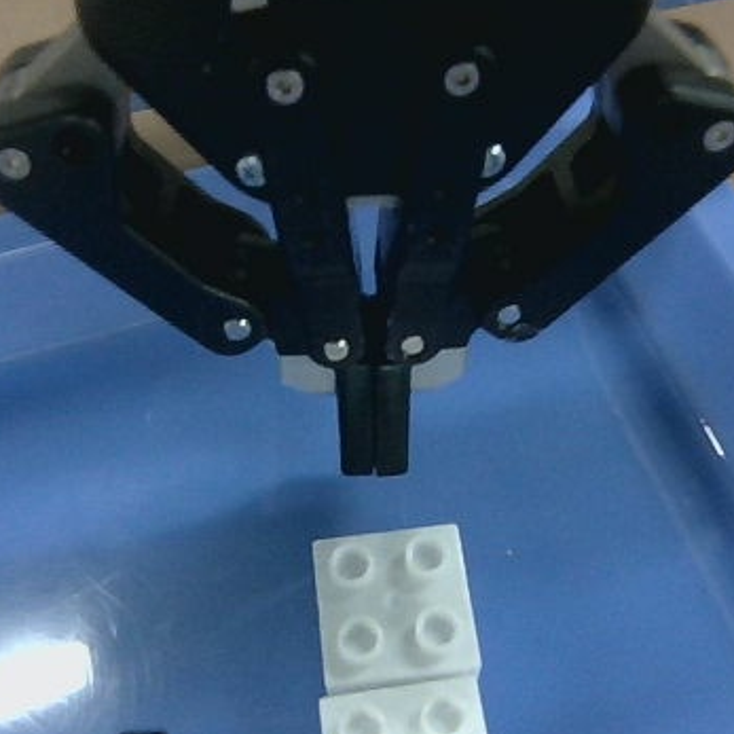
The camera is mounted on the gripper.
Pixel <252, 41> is 13.5 cm above the table.
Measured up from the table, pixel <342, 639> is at 2.2 cm.
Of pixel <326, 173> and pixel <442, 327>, pixel <442, 327> is lower.
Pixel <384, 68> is 13.1 cm above the table.
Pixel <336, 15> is 13.9 cm above the table.
